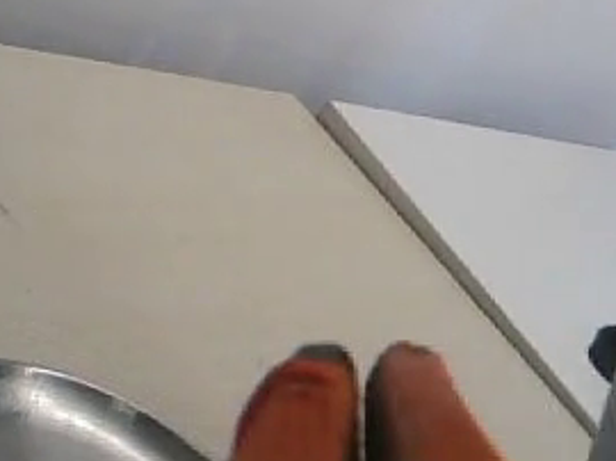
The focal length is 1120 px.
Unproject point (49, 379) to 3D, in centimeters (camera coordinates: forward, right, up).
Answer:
(56.0, -12.4, -7.1)

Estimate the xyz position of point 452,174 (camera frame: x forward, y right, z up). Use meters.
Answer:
(1.122, 0.146, 0.056)

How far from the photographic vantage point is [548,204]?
4.070ft

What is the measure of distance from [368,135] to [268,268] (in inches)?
11.84

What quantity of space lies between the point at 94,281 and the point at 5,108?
0.158m

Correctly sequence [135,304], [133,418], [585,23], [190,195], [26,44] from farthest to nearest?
[585,23], [26,44], [190,195], [135,304], [133,418]

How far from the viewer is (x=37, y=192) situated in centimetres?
69.7

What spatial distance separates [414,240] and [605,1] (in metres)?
0.562

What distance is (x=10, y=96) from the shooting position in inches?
30.06

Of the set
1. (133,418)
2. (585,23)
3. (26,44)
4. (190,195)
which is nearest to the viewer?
(133,418)

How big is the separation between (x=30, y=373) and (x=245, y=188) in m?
0.344

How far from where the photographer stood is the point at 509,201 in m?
1.167

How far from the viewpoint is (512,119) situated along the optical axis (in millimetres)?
1466

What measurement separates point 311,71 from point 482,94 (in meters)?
0.301

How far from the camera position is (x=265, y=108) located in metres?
1.024

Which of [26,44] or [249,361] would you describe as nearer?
[249,361]

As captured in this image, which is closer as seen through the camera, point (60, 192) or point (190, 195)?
point (60, 192)

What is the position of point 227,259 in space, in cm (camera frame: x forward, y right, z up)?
(77.3, -5.5, -1.9)

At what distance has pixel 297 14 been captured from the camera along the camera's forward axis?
1098mm

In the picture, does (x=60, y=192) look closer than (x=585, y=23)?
Yes

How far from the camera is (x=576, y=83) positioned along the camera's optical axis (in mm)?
1494

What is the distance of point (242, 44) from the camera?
1.090m

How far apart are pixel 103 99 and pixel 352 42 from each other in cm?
40.0
